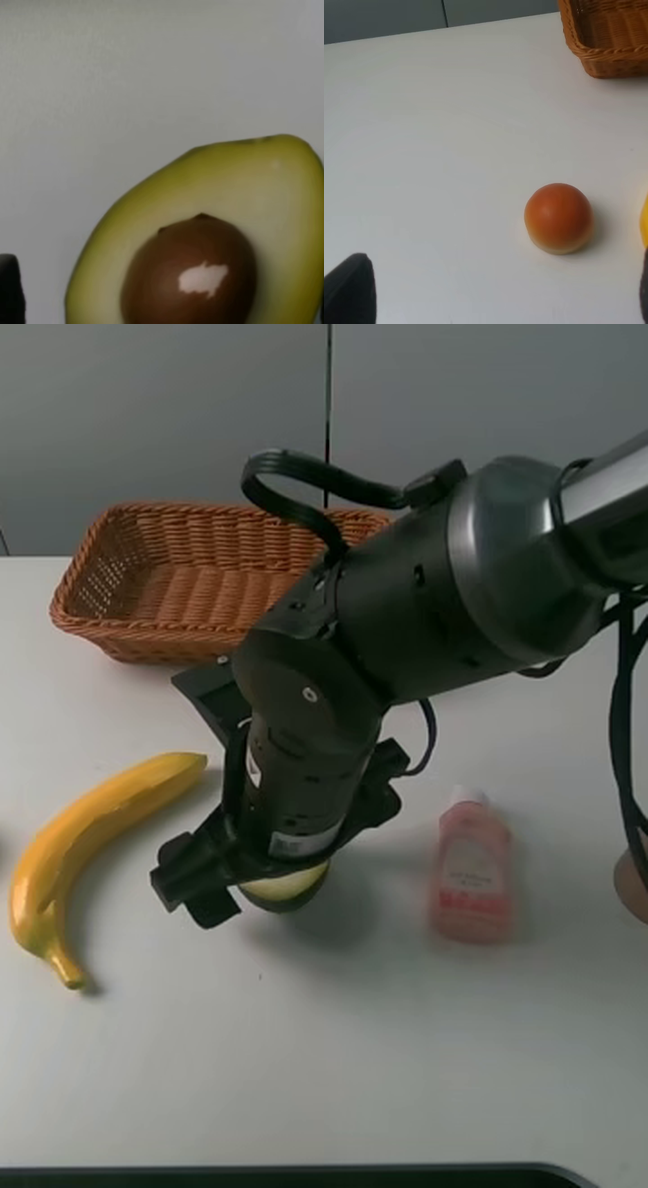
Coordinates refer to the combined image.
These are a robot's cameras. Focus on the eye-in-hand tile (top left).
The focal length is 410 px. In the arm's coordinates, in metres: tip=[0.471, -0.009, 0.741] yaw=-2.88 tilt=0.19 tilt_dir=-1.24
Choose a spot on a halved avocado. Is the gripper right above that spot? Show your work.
Halved avocado: at (225, 222)
Going straight down, the gripper lands at: (171, 269)
Error right in the image ≈ 0.015 m
Error up in the image ≈ 0.016 m
Image right, in the arm's axes = (cos(yaw), sin(yaw)) = (cos(-2.88), sin(-2.88)) = (-0.966, -0.259)
Image up, in the arm's axes = (-sin(yaw), cos(yaw)) = (0.259, -0.966)
Move = error right × image right + error up × image up = 0.015 × (-0.966, -0.259) + 0.016 × (0.259, -0.966) = (-0.010, -0.019) m
New position = tip + move = (0.471, -0.009) + (-0.010, -0.019) = (0.461, -0.028) m
Distance to move = √((-0.010)² + (-0.019)²) = 0.021 m
Lined up (within 0.02 m)? 0.021 ≥ 0.02, so no
